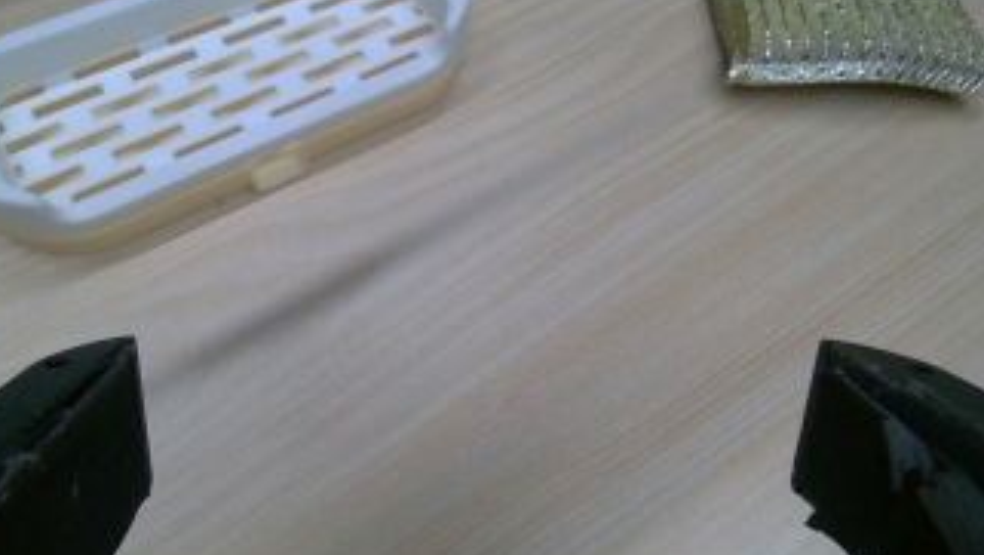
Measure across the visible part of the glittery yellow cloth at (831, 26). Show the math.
True span ≈ 9.0 cm
Edges: (718, 26), (973, 26)
Apparent span = 973 - 718 = 255 px
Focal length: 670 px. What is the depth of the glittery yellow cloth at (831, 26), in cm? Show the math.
Distance from the camera = focal length * true span / apparent span = 670 * 9.0 / 255 = 23.6 cm
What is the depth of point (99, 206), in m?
0.189
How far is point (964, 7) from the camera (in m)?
0.240
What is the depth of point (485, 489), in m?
0.177
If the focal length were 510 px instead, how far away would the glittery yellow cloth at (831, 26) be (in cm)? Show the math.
Distance from the camera = focal length * true span / apparent span = 510 * 9.0 / 255 = 18.0 cm
